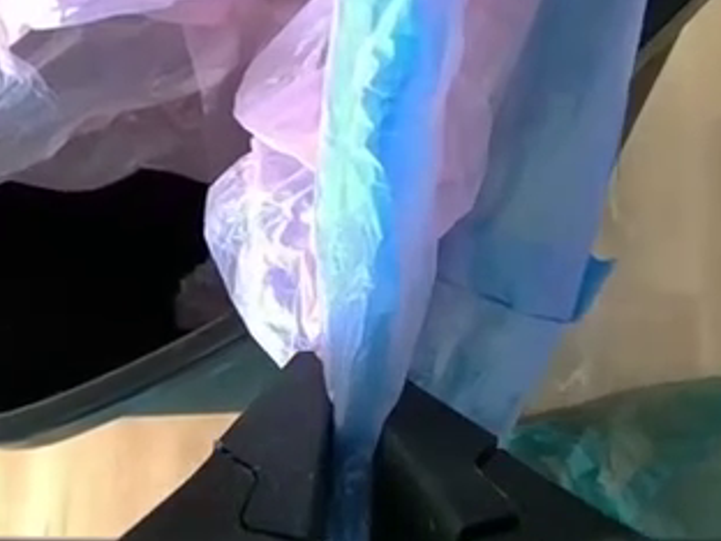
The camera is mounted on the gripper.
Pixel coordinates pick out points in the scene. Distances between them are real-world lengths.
The point at column 470, row 253 lies at a distance from the point at column 625, row 234 of about 29.7 cm.
Relative to the camera, the point at column 461, row 352 sits at a depth of 11.4 cm.
The distance from the camera to the point at column 625, row 234 comes out to 38.7 cm.
A straight line from the point at column 551, row 486 to the point at column 324, row 512 would be 2.4 cm long.
In the depth comparison of the point at column 470, row 253 and the point at column 551, row 486, the closer one is the point at column 551, row 486.
The range from the camera to the point at column 435, row 24 is 8.6 cm.
From the viewpoint of this photo, the point at column 694, row 40 is 40.0 cm away.
